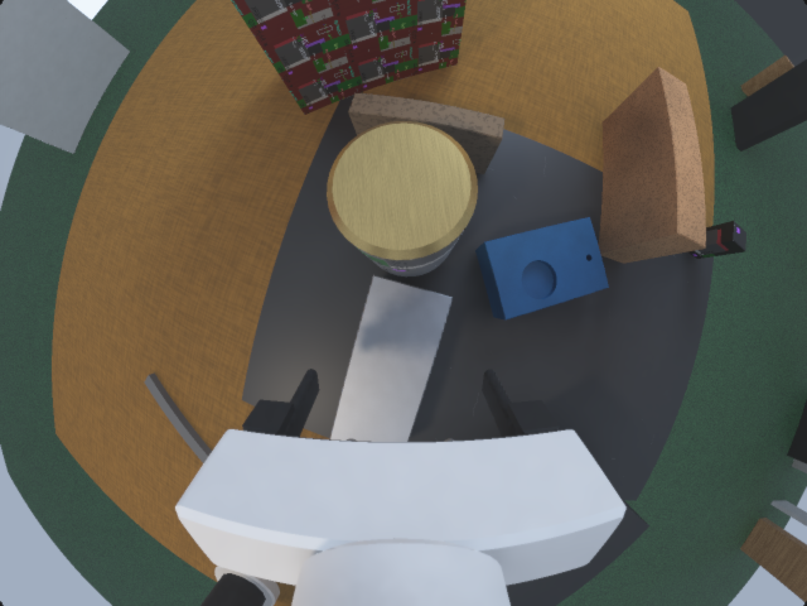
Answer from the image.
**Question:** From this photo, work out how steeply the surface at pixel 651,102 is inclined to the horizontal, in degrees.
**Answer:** 90

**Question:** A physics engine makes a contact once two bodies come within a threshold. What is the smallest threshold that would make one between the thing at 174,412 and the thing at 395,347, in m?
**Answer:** 0.152

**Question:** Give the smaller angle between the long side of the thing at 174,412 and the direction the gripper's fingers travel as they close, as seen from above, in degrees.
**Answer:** 46

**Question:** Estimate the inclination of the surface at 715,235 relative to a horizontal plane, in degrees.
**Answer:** 90

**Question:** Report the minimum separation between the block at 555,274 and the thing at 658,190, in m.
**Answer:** 0.020

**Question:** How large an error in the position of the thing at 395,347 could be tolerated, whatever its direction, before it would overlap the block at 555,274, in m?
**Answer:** 0.032

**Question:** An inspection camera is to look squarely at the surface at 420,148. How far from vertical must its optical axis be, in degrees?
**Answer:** 0

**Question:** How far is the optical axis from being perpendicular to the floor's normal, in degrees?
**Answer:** 87

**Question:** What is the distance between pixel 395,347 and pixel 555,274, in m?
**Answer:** 0.127

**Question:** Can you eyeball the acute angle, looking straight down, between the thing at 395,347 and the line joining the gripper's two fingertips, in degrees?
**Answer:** 74

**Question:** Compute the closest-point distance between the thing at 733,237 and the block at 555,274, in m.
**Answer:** 0.144

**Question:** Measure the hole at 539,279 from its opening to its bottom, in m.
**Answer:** 0.007

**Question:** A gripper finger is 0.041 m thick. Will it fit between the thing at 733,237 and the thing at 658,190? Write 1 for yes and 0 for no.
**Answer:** 1

